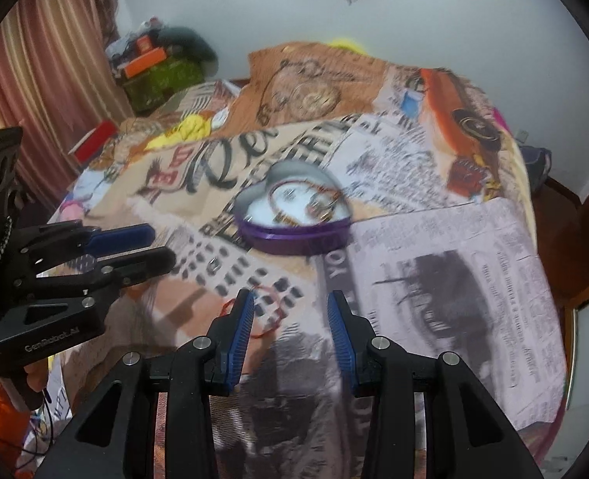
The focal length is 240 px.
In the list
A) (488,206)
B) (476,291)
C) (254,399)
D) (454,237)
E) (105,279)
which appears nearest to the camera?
(105,279)

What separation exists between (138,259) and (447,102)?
734 mm

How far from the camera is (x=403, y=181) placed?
25.4 centimetres

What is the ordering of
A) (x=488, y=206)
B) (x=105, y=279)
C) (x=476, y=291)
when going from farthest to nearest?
(x=488, y=206), (x=476, y=291), (x=105, y=279)

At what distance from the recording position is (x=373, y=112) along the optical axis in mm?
404

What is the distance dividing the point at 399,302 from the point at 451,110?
0.594m

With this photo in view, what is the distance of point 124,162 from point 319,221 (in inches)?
32.27

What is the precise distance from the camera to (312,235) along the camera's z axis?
19.0 centimetres

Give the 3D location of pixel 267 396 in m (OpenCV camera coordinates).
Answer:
(-0.015, 0.091, 0.118)

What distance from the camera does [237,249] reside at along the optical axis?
0.685 feet

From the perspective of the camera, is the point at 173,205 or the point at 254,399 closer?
the point at 254,399

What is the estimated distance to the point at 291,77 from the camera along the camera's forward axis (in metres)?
0.515

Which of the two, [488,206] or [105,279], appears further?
[488,206]

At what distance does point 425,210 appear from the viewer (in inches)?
8.95

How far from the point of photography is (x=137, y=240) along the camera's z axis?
149 millimetres

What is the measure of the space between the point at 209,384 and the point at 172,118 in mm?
1115

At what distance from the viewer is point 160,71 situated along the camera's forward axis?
1066 mm

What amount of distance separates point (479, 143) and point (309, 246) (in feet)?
1.715

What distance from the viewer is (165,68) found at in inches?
42.71

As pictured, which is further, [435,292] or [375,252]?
[375,252]

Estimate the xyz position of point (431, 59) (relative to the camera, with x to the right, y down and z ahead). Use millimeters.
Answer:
(759, -978, 878)

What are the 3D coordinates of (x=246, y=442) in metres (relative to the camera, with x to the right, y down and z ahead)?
(-0.025, 0.109, 0.094)

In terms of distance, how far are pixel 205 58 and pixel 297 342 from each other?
6.096 feet
